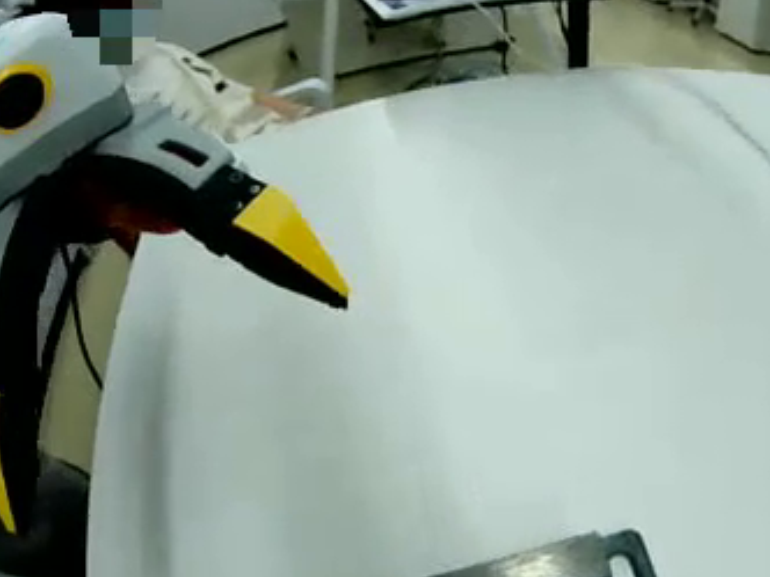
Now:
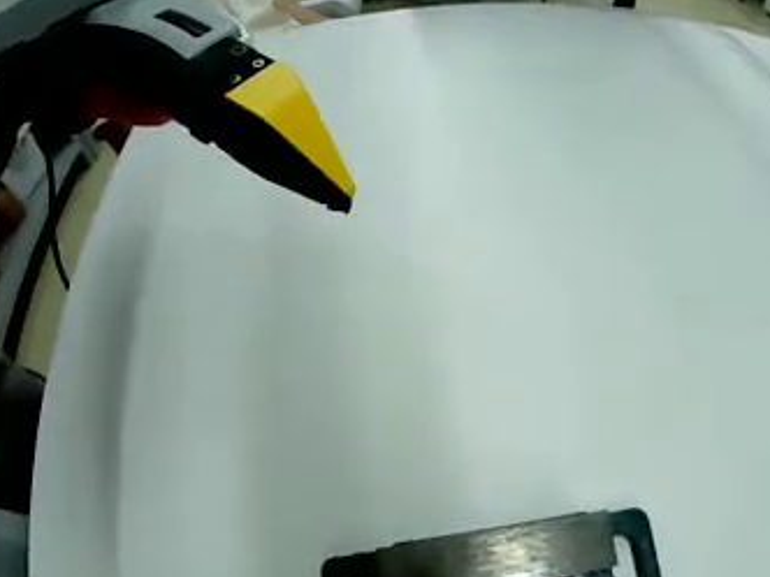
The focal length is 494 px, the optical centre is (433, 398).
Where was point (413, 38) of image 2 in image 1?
[388, 130]
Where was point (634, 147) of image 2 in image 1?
[598, 208]
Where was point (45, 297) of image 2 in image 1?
[56, 390]
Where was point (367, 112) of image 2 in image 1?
[357, 204]
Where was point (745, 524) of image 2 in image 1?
[732, 531]
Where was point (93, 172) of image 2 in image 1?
[98, 266]
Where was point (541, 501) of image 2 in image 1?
[545, 533]
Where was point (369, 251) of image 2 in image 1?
[374, 334]
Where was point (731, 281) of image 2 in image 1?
[697, 318]
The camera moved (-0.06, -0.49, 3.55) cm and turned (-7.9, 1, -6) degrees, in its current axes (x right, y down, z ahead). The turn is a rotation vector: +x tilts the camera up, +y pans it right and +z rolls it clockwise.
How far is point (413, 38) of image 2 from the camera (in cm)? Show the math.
Match in image 1: (388, 130)
Lens distortion: too large to triangulate
Depth by eye ≈ 36.1 cm
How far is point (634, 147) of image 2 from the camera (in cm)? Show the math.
Match in image 1: (598, 208)
Lens distortion: too large to triangulate
Depth by eye ≈ 28.9 cm
